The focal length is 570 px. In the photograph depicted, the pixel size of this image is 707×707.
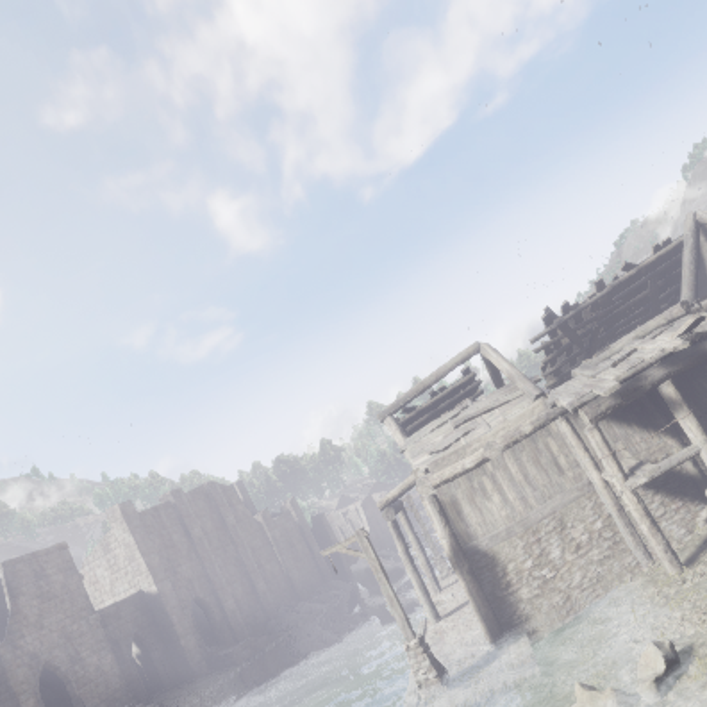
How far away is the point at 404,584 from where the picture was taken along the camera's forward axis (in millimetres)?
43134

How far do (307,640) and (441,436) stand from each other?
2529 centimetres

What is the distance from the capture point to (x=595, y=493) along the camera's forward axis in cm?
1731

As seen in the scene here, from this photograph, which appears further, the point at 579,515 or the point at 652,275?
the point at 652,275

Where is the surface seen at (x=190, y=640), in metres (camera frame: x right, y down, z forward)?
(-10.96, 19.28, 35.99)

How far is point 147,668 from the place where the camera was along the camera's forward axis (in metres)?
36.7

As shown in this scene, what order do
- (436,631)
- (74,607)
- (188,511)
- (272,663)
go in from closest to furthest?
(436,631)
(74,607)
(272,663)
(188,511)

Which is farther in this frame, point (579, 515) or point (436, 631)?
point (436, 631)

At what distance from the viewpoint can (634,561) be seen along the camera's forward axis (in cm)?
1665

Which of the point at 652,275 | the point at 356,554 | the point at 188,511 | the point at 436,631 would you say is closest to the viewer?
the point at 356,554

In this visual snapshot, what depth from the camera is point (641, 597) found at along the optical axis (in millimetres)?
14754

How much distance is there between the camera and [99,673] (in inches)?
1173

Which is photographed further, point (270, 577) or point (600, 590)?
point (270, 577)

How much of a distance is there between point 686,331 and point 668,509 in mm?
5523

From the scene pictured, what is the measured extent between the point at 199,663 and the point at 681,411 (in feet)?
111

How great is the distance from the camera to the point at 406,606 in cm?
3524

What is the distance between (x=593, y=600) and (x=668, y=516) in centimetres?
347

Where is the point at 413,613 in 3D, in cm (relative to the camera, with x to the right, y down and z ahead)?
(356, 1554, 3208)

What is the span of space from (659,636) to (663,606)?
1854 millimetres

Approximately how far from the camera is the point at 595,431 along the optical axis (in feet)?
51.1

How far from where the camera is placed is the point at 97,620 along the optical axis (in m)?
31.5

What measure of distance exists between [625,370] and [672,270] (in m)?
11.2

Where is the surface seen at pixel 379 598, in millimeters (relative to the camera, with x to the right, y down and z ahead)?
(2032, 19449, 42632)
